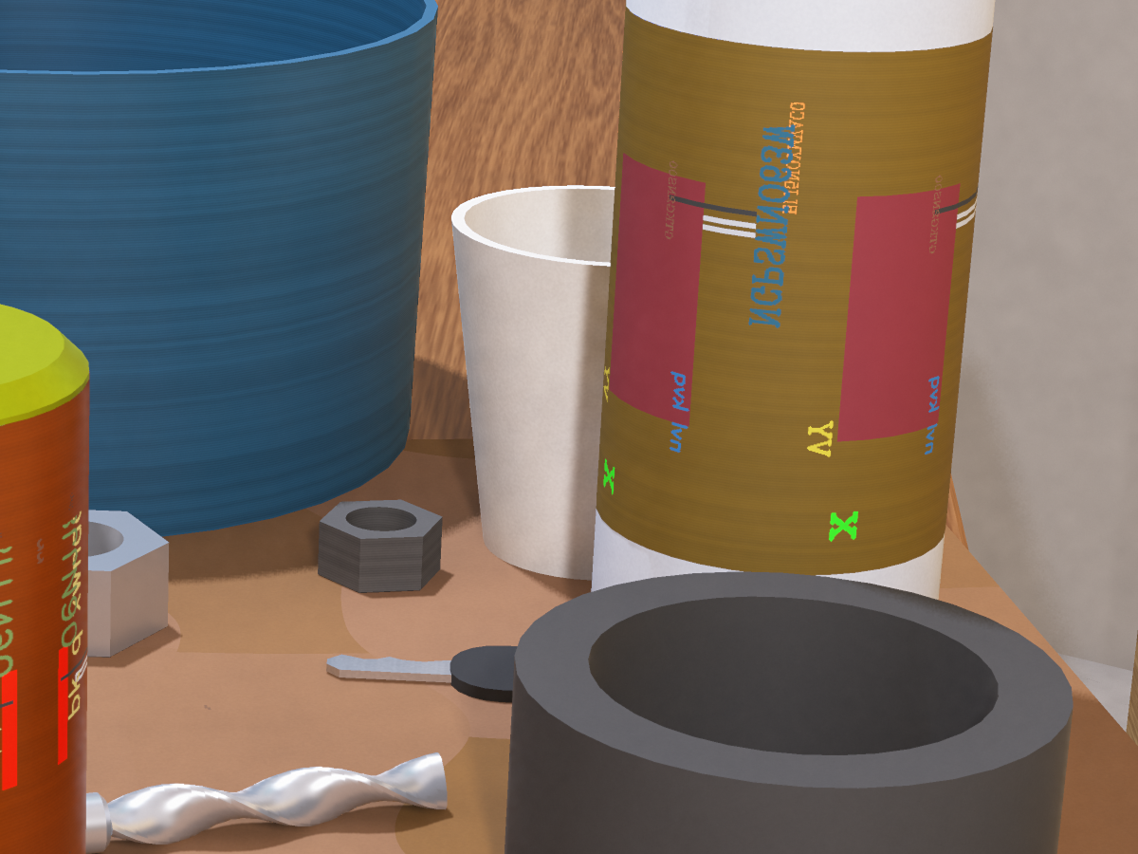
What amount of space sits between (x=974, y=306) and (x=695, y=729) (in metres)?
2.614

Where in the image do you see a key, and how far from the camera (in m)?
(462, 672), 0.717 m

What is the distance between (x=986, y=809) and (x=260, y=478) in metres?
0.281

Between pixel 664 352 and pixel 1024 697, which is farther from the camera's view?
pixel 664 352

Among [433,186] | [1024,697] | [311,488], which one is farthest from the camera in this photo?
[433,186]

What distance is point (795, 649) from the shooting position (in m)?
0.648

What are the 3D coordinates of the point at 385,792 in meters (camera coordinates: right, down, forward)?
(-0.036, 0.072, 0.645)

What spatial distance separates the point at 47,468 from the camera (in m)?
0.514

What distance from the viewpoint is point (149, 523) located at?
0.792 meters

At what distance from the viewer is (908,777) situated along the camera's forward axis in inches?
22.26

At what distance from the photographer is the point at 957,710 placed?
63.0 centimetres

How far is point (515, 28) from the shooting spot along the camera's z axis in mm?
1413

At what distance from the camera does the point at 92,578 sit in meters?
0.715

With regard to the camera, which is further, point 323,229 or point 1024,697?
point 323,229

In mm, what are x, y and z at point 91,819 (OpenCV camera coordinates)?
(-91, 74, 623)

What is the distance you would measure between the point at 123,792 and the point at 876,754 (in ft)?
0.542

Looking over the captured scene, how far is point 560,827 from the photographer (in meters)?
0.586

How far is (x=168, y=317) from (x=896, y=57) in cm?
21.0
